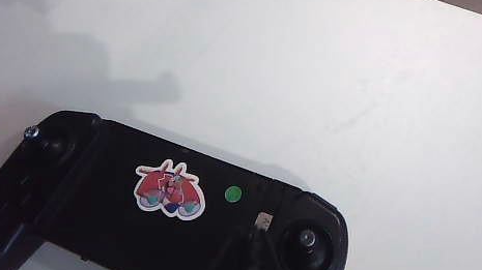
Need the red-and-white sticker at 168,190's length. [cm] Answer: Around 4.2 centimetres.
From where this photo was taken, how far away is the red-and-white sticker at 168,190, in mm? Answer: Around 289 millimetres.
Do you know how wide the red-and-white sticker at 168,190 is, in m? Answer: Around 0.030 metres.
